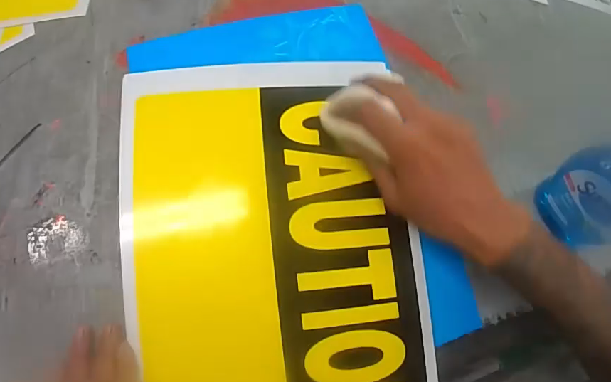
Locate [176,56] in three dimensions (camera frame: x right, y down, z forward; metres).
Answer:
(-0.122, -0.128, 0.391)

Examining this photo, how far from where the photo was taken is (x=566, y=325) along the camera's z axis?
0.286 meters

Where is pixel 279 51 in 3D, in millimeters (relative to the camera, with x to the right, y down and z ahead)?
(-26, -136, 410)

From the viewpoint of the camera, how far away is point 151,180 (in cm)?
34.9

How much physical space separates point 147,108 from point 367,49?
8.74 inches

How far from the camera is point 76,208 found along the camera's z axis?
0.341 m

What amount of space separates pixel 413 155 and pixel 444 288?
0.126 m

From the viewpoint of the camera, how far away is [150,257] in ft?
1.078

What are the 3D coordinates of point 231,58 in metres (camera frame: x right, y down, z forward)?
(-0.070, -0.127, 0.400)

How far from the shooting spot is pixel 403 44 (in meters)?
0.437

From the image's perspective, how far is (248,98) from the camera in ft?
1.255

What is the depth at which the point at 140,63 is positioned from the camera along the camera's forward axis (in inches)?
15.17

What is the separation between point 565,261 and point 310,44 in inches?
12.12

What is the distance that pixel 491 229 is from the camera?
1.003 ft

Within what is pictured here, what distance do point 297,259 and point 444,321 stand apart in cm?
13.9

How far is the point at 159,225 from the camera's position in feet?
1.114
